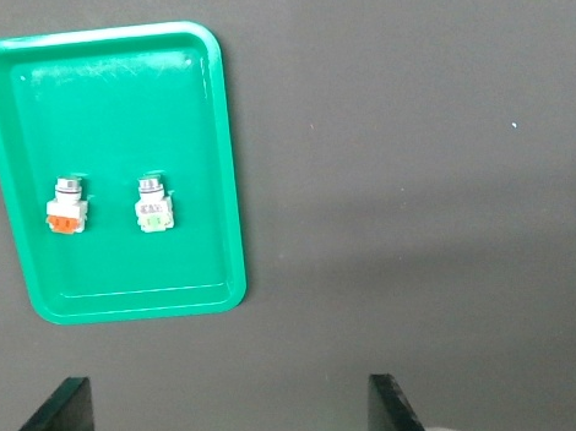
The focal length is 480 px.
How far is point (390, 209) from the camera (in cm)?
57.1
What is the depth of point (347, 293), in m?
0.602
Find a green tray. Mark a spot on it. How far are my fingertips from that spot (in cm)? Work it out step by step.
Where the fingertips would meet: pixel (232, 407), depth ~ 16.4 cm
Green tray: pixel (109, 107), depth ~ 53.6 cm
Forward = object depth - fingertip depth = 53.6 - 16.4 = 37.2 cm
Right of the fingertips ~ -16.3 cm
Down from the fingertips ~ -19.9 cm
Total distance = sqrt(forward**2 + right**2 + down**2) = sqrt(37.2**2 + (-16.3)**2 + (-19.9)**2) = 45.2 cm
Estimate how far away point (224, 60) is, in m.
0.523
